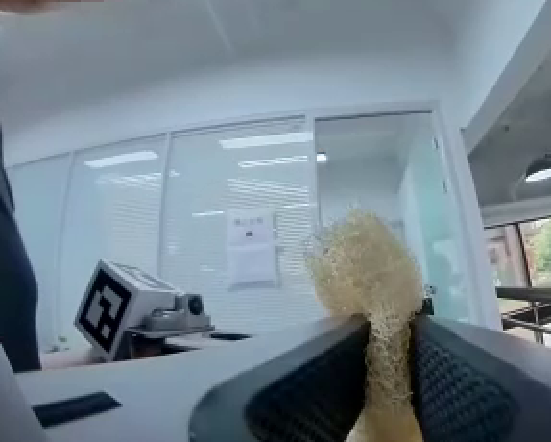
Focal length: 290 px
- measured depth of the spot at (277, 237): 1.7 m
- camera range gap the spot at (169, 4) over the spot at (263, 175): 0.3 m
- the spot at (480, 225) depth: 1.4 m
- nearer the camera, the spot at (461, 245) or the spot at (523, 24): the spot at (523, 24)
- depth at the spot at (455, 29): 1.4 m
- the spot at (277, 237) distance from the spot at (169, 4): 2.0 m
